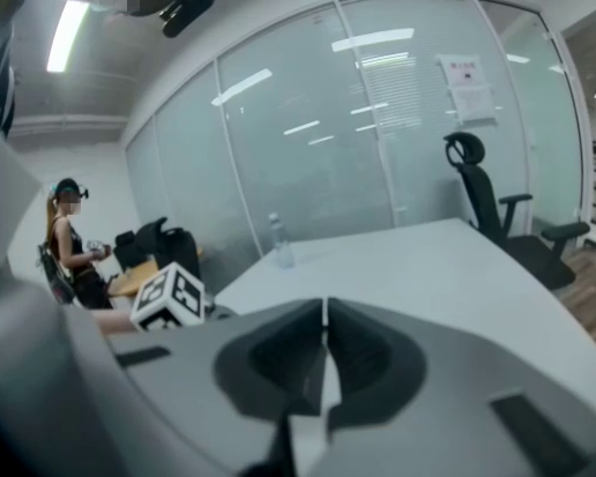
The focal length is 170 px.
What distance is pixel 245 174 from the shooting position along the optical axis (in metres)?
1.28

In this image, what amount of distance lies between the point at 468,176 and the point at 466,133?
0.18m

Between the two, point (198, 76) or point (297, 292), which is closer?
point (297, 292)

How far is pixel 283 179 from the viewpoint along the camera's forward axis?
1176 mm

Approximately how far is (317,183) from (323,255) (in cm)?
55.9

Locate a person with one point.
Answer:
(72, 252)

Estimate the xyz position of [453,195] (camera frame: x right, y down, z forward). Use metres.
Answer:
(0.960, -0.243, 0.799)

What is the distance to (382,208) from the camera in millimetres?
999

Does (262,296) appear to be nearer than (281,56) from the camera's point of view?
Yes

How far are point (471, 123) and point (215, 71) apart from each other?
1994 millimetres

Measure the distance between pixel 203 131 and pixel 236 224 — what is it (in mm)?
882

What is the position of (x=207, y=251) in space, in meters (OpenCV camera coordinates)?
(-0.964, 0.149, 1.789)

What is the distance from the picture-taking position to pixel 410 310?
0.33m

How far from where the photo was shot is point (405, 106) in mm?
716

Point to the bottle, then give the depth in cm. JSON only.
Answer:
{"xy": [281, 240], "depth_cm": 70.4}

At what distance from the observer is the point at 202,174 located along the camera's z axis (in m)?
1.45

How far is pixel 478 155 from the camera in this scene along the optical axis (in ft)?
1.32

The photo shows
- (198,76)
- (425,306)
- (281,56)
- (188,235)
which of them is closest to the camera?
(425,306)

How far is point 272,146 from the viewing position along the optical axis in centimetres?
111.5
